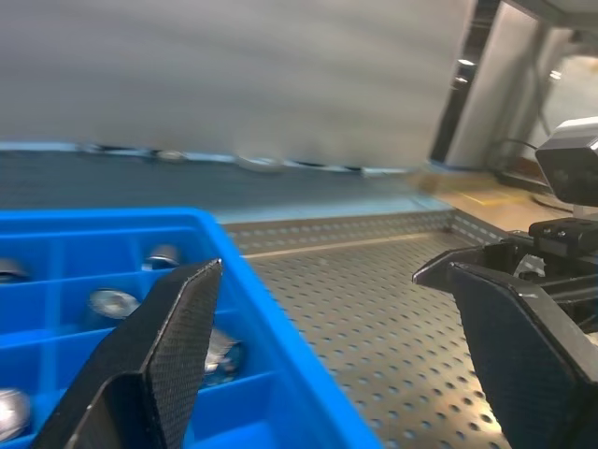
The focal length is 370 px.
Who is nearer to the camera, the surface at [166, 317] or the surface at [347, 172]? Tell me briefly. The surface at [166, 317].
Camera-to-surface at [123, 267] range? Tell me briefly. It's 282 millimeters away.
How far off is the surface at [504, 310] from whoever took this picture? Tell me briefly. Somewhere near 78 millimeters.
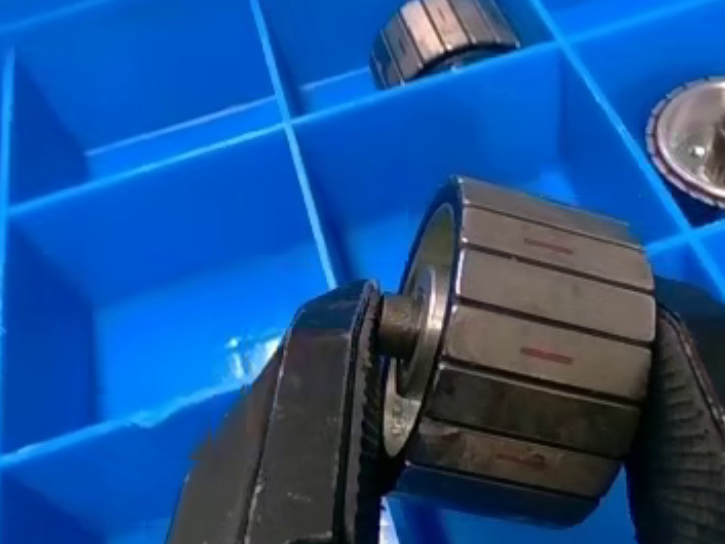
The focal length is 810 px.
Who is nearer to the camera, the surface at [481, 407] or the surface at [362, 109]? Tell me briefly. The surface at [481, 407].
Camera-to-surface at [588, 423] range? Tell me briefly. It's 81 millimeters away.
How far off is the surface at [711, 460] from whoever took this picture? Tell me briefly. Somewhere near 67 millimeters.
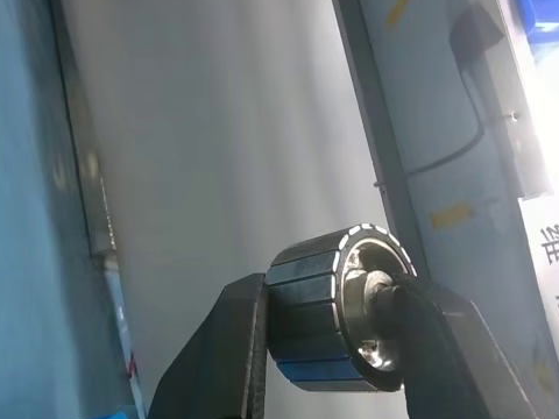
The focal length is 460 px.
Who is nearer to the camera, the surface at [64, 306] or the surface at [335, 258]? Tell me briefly. The surface at [335, 258].
Camera-to-surface at [136, 404] range? Tell me briefly. It's 661 millimeters away.
How far off is the surface at [391, 167] from whoever took this picture? Tell me briefly. Somewhere near 585 millimeters.
